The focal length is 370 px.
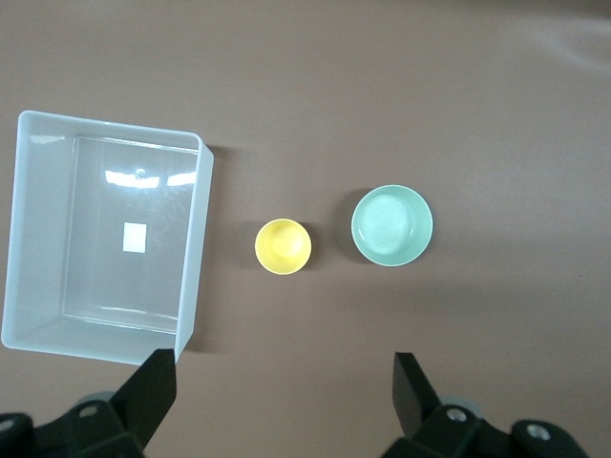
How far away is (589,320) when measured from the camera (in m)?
0.60

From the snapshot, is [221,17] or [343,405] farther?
[343,405]

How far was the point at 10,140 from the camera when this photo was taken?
57.9cm

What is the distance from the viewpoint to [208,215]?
1.931 ft

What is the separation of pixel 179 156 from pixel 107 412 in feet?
1.73

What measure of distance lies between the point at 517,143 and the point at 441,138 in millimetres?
122

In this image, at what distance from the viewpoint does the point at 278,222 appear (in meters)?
0.56

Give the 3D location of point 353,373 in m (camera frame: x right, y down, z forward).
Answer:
(0.074, 0.231, 0.606)

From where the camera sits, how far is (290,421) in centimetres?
61.1

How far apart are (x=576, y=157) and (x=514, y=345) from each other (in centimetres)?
31.8

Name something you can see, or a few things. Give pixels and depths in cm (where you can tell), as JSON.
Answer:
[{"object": "clear plastic bin", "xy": [191, 248]}, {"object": "mint-green bowl", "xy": [392, 225], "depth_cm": 58.9}, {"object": "yellow cup", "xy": [283, 246], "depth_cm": 58.8}]

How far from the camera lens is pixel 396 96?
22.67 inches

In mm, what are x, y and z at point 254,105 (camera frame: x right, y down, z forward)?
(-84, -199, 576)

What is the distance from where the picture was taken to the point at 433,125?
0.58 m

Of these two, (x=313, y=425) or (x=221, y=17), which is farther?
(x=313, y=425)

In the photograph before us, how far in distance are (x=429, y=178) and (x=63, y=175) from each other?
22.51 inches

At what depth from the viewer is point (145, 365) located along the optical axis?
0.13 m
